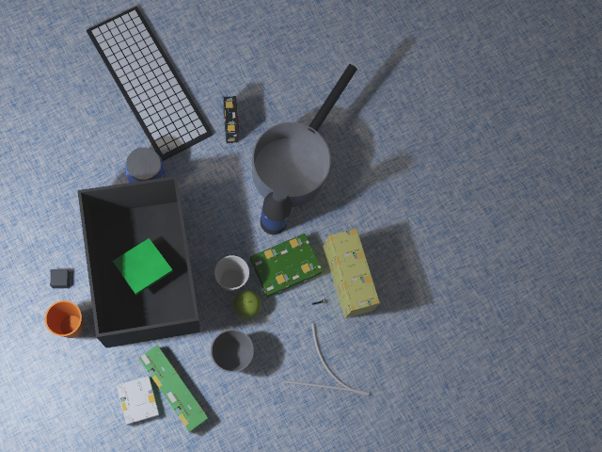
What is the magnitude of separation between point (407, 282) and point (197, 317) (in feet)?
1.64

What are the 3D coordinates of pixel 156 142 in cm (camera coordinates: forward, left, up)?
(205.4, 32.2, 18.5)

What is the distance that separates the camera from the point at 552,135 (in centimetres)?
216.5

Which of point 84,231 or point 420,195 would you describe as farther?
point 420,195

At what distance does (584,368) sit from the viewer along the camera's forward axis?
2032 mm

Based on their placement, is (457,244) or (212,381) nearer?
(212,381)

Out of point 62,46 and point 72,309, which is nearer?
point 72,309

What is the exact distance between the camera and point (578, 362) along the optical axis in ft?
6.67

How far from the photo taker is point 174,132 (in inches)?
81.26

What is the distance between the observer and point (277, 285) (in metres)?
1.98

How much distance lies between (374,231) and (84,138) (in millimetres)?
681

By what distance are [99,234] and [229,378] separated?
0.42 m

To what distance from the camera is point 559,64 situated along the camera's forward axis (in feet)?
7.26

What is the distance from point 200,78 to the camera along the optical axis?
6.956ft

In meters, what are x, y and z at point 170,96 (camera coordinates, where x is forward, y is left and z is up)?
(2.088, 0.295, 0.293)

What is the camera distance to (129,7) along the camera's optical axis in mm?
2148

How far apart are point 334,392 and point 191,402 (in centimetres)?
30.5

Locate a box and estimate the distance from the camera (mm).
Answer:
[286,265], 1995 mm
